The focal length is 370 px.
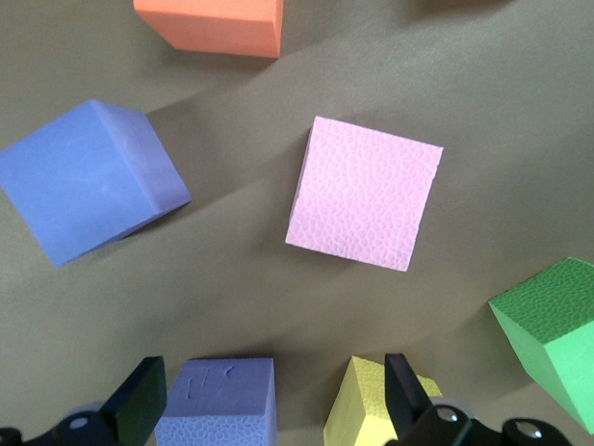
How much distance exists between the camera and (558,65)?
8.57 inches

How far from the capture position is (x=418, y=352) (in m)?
0.251

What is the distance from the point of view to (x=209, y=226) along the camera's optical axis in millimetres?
238

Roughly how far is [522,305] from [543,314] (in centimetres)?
1.6

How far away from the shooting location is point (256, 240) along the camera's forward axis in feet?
0.786

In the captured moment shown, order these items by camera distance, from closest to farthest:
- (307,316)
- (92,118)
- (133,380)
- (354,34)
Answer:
(133,380)
(92,118)
(354,34)
(307,316)

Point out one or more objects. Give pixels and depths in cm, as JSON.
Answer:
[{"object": "green cube", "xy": [562, 335], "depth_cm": 18.5}, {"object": "purple block", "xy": [219, 403], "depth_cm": 21.0}, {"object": "yellow block", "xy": [370, 413], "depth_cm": 19.9}]

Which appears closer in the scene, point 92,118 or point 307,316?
point 92,118

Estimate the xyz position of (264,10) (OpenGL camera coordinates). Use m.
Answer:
(-0.014, 0.092, -0.161)

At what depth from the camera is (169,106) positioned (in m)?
0.225

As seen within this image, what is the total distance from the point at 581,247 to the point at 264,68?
229mm

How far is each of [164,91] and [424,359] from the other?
0.791 feet

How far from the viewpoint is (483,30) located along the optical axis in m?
0.215

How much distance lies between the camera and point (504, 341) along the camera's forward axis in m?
0.247

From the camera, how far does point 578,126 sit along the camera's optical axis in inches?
8.80

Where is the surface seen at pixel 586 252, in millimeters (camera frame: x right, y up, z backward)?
(187, -19, -237)

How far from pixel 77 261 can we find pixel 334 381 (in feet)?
0.624

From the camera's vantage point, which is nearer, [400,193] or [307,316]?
[400,193]
